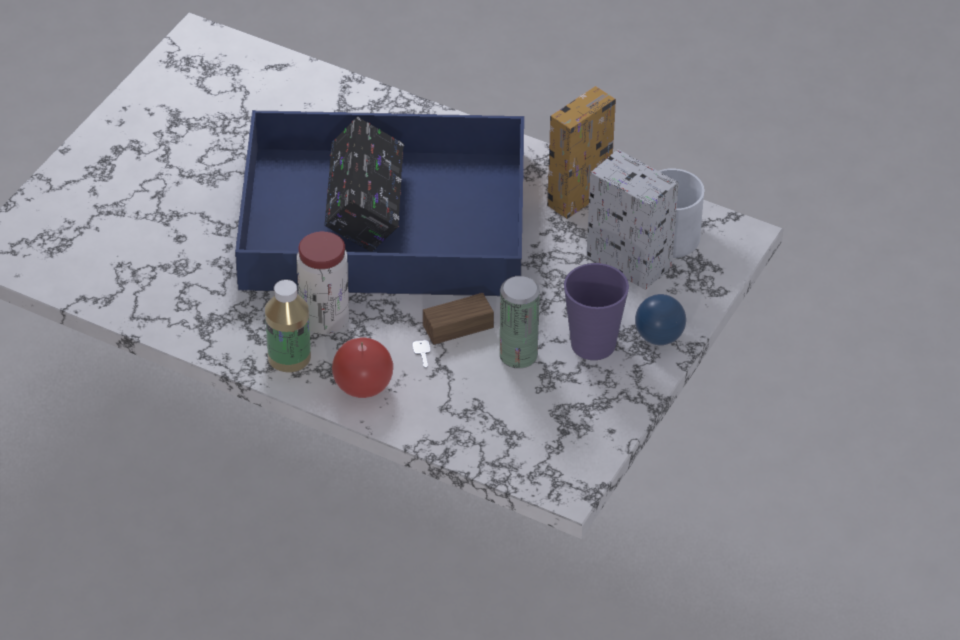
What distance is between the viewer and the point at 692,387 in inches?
194.56

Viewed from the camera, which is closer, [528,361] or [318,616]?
[528,361]

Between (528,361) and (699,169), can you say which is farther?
(699,169)

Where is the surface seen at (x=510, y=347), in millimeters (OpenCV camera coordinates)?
(42, 38, 3910)

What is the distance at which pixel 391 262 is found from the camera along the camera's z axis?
13.118 feet

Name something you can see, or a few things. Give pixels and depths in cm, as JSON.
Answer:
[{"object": "block", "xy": [458, 318], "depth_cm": 396.3}, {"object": "box", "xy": [632, 218], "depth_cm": 397.8}]

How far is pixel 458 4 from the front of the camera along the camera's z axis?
18.597 ft

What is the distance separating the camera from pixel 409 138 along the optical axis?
422.7cm

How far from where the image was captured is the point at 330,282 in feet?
12.825

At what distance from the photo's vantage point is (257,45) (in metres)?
4.422

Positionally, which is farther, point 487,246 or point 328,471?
point 328,471

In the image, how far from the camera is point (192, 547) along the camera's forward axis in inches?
184.24

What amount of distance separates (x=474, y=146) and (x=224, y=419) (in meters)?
0.883

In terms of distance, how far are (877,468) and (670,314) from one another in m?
1.009

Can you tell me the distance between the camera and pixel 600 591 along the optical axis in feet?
15.164

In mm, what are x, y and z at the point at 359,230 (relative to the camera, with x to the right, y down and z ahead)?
(-171, -127, 4065)

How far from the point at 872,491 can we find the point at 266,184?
4.033 ft

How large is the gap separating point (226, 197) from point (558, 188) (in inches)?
19.14
